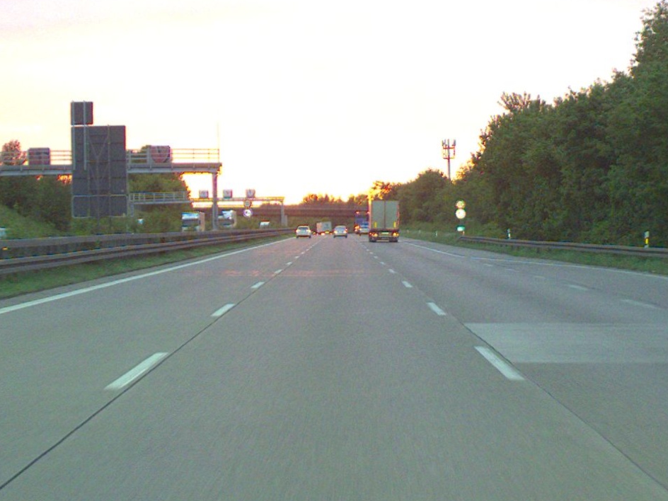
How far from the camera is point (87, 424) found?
57.3ft

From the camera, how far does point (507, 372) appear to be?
78.1ft

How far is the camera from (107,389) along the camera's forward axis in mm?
20975

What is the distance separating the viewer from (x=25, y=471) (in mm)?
14486

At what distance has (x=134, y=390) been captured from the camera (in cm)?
2093
